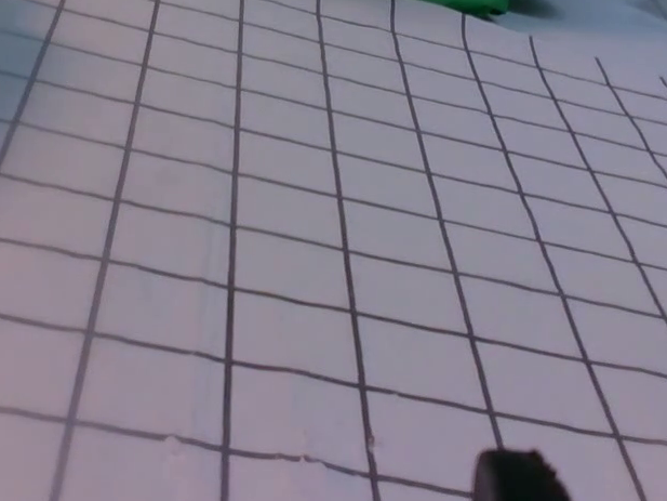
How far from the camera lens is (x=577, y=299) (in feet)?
1.430

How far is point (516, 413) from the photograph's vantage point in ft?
1.201

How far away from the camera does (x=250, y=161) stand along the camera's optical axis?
464mm

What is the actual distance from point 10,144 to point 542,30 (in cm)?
41.2

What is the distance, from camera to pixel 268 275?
39.3 cm

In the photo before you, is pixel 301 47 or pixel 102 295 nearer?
pixel 102 295

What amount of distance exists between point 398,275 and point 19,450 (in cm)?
18.4

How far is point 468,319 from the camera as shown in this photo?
15.90 inches

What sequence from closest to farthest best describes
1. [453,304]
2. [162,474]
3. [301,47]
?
[162,474] → [453,304] → [301,47]

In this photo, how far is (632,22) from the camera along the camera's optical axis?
76.0 cm

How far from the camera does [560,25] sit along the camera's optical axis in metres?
0.715

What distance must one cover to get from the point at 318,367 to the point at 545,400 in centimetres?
8.9

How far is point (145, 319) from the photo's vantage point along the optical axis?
0.350 metres

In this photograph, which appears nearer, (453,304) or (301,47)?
(453,304)

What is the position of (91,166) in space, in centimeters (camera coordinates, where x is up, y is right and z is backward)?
(3.7, -10.7, -42.6)

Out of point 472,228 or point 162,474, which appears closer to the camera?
point 162,474

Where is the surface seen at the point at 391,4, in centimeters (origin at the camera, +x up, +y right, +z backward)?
(16.7, 3.9, -67.3)

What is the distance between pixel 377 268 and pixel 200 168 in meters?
0.097

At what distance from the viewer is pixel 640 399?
0.391 meters

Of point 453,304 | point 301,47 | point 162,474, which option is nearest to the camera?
point 162,474

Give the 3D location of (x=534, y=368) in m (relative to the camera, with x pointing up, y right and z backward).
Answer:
(-0.046, 0.078, -0.392)

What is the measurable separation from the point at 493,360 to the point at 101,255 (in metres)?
0.158

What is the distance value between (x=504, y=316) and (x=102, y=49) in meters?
0.261
